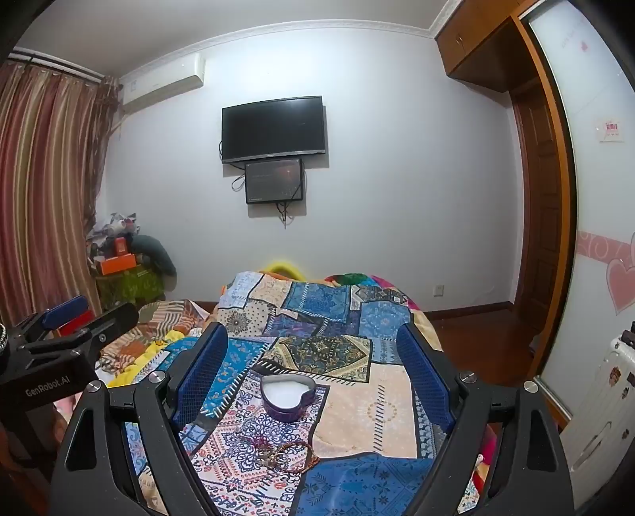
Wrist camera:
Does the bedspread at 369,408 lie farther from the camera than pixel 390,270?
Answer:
Nope
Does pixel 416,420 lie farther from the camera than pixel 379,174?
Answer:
Nope
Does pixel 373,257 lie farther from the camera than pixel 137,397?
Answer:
Yep
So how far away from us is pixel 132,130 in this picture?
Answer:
1.57m
